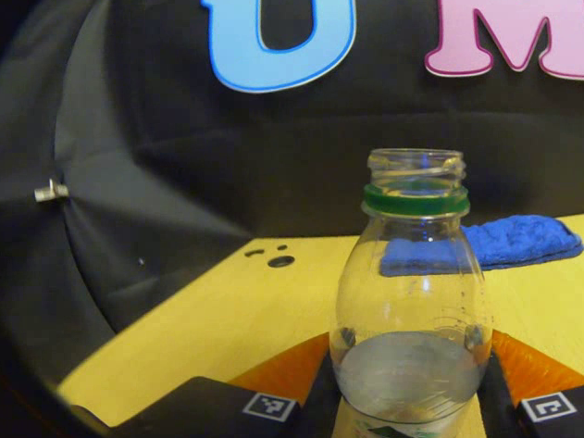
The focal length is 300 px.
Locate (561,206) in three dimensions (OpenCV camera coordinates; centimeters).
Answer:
(53.8, -1.8, 42.9)

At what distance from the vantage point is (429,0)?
0.326 meters

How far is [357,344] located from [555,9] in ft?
2.019

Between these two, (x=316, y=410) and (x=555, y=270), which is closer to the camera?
(x=316, y=410)

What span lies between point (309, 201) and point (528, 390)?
0.553 meters

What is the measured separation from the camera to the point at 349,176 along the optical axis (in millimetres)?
543

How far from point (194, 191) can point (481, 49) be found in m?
0.647

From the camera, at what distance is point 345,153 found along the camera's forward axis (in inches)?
20.48

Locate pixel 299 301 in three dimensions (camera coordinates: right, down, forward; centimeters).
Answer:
(0.3, 13.2, 42.0)

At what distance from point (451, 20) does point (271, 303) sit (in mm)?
569

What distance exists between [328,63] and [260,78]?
0.127 metres

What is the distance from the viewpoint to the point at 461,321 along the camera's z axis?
8.0 cm

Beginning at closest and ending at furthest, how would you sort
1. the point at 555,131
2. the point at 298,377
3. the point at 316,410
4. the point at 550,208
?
1. the point at 316,410
2. the point at 298,377
3. the point at 555,131
4. the point at 550,208

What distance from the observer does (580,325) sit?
0.189 m

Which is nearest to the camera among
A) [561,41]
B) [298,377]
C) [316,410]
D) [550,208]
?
[316,410]

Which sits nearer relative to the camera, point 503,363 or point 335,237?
point 503,363

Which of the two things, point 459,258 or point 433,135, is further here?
point 433,135

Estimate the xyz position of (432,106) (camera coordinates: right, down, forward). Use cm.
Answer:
(22.0, -21.5, 42.3)

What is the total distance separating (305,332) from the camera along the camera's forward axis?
0.346 metres

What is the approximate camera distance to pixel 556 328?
0.678 feet

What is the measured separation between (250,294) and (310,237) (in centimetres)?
23.8

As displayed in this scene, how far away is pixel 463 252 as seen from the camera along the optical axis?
83 mm

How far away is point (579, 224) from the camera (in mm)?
389
